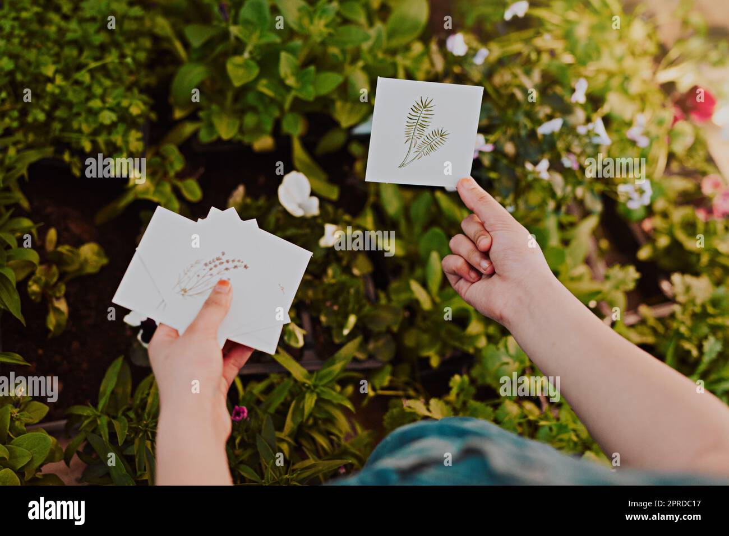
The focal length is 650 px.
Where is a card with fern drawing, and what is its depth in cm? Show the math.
Position in the image: (422, 131)
Edge pixels: (365, 174), (481, 89)
Span in the image = sqrt((481 - 365)^2 + (174 - 89)^2) = 144 px
True span ≈ 12.0 cm
Distance from the camera = focal length * true span / span in the image = 650 * 12.0 / 144 = 54.2 cm
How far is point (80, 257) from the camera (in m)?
0.62
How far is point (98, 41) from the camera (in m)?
0.62
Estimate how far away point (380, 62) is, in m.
0.68
